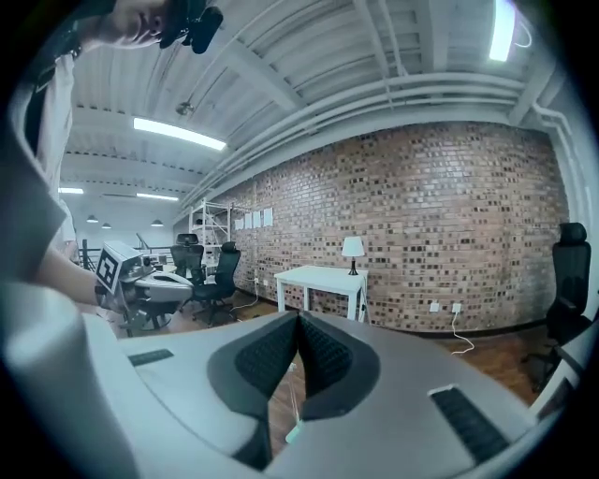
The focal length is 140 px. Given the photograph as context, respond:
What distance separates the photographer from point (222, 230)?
2.948 m

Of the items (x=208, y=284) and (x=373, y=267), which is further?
(x=208, y=284)

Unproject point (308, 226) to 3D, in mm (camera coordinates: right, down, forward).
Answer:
(107, -155, 1803)

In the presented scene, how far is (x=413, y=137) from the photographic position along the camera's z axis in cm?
105.5

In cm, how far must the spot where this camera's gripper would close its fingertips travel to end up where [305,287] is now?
171.1

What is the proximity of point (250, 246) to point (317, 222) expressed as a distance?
138.5cm

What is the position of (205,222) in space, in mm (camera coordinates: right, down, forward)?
(-1965, -347, 2599)

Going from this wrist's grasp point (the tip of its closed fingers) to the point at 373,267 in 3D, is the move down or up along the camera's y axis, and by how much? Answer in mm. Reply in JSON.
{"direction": "down", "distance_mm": 242}

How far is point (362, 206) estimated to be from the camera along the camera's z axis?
142.3 centimetres

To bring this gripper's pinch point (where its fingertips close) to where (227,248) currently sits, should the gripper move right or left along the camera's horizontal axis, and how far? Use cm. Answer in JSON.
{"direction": "left", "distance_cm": 107.0}

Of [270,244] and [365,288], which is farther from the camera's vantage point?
[270,244]

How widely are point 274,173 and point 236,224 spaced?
1.319 m

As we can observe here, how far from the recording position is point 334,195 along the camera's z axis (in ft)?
5.252

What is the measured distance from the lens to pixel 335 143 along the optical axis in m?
1.562

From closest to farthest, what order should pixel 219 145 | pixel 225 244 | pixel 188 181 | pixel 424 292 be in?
pixel 424 292 < pixel 219 145 < pixel 225 244 < pixel 188 181

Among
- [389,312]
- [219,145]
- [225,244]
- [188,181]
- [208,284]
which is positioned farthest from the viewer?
[188,181]

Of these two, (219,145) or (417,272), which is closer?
(417,272)

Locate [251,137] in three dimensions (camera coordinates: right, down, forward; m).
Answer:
(-0.827, -1.732, 2.019)

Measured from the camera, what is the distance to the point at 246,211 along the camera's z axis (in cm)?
253.6

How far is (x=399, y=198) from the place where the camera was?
1210 mm

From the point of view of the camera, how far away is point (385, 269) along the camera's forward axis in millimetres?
1295

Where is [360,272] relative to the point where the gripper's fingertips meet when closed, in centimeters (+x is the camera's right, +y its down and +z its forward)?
(60.6, 28.2, 120.1)

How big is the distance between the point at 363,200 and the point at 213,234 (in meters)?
2.966

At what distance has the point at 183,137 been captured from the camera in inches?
42.99

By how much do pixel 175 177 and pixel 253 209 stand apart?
7.328 ft

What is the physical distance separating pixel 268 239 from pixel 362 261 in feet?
4.714

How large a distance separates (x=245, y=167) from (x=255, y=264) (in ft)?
6.315
